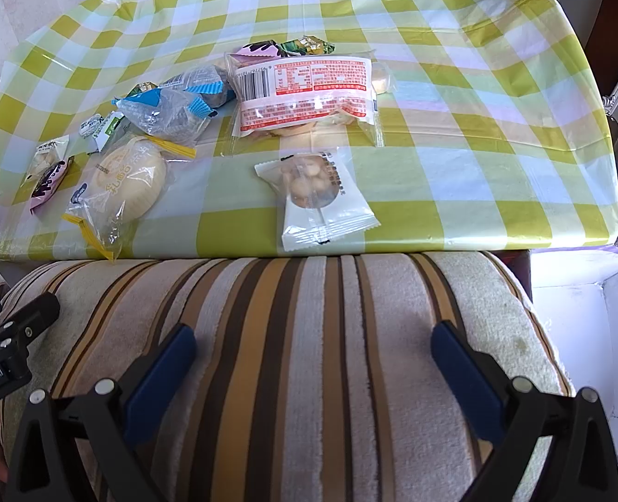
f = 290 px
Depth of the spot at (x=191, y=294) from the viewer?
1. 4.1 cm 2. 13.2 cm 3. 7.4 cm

2

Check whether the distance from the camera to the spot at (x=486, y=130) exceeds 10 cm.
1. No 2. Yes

2

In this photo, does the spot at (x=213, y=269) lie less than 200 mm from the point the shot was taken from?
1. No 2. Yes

2

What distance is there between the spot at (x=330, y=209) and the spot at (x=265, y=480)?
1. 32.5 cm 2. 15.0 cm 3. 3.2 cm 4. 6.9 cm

2

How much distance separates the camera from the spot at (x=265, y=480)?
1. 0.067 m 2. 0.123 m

1

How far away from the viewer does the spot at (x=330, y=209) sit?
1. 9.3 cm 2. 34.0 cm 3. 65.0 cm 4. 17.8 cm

4

